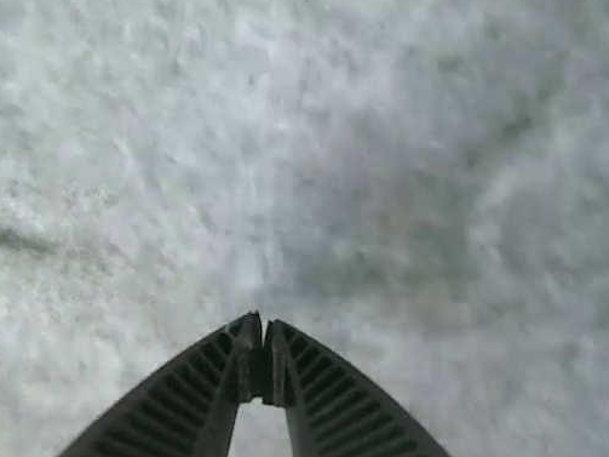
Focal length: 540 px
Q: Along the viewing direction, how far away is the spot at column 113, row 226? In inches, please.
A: 5.2
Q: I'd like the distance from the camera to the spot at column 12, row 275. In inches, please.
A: 5.3
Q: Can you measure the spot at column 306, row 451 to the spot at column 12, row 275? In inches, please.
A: 3.5
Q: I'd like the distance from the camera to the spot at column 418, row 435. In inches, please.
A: 3.5
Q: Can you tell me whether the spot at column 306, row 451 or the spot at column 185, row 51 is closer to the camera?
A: spot at column 306, row 451
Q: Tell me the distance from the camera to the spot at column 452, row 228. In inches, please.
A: 5.2
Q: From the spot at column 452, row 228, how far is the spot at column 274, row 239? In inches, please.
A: 1.7
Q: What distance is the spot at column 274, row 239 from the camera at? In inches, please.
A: 5.2
